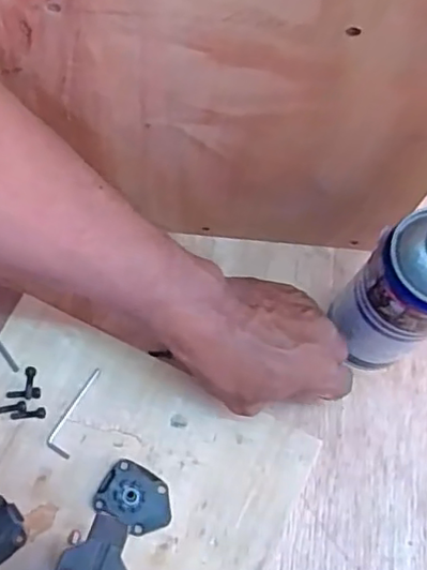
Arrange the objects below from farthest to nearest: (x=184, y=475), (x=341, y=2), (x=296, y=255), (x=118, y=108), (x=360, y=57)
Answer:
(x=296, y=255) > (x=184, y=475) > (x=118, y=108) > (x=360, y=57) > (x=341, y=2)

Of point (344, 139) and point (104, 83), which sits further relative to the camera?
point (344, 139)

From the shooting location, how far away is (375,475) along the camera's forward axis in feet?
1.601

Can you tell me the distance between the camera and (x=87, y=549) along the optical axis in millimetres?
268

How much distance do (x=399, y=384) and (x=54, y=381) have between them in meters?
0.260

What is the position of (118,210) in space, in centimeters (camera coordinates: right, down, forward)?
(-5.2, -4.0, 36.1)

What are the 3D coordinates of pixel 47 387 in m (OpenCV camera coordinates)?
(-0.122, 0.075, 0.475)

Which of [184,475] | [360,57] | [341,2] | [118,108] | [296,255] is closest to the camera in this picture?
[341,2]

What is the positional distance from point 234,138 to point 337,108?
63 millimetres

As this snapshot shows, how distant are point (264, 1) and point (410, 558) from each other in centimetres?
37.4

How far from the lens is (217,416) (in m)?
0.486

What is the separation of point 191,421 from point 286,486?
0.081 meters

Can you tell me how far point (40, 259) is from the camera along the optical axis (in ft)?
1.131

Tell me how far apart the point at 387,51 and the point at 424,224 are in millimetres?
104

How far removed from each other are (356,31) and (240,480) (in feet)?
0.973

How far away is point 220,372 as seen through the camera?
0.412 metres

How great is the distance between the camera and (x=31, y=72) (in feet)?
1.190

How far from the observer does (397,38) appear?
334mm

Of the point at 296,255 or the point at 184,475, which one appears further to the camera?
the point at 296,255

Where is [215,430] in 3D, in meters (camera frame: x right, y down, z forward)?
(0.001, 0.106, 0.481)

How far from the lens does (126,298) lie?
1.225 ft

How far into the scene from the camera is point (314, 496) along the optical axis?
0.478 m

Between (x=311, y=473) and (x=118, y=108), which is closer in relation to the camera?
(x=118, y=108)
